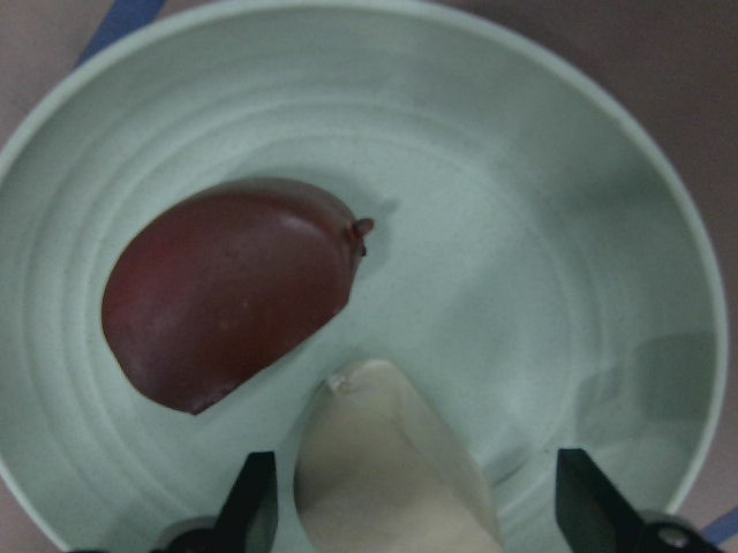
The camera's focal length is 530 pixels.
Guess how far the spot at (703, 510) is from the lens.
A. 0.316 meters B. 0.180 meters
B.
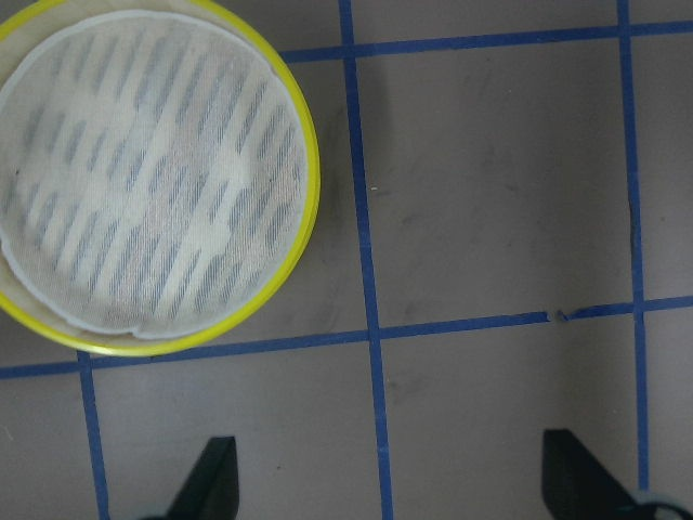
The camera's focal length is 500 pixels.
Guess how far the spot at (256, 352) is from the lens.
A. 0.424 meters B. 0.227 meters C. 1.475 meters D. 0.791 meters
A.
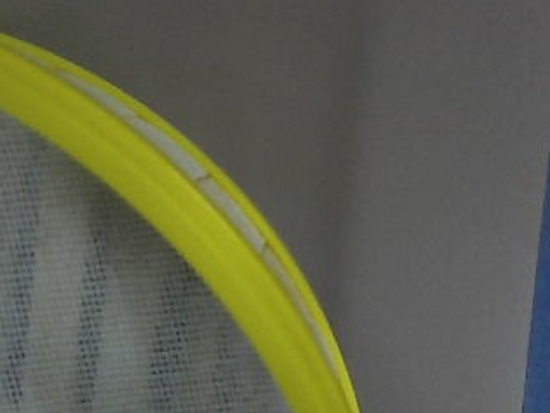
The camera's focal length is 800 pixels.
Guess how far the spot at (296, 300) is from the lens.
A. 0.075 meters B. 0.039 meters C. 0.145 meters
C.
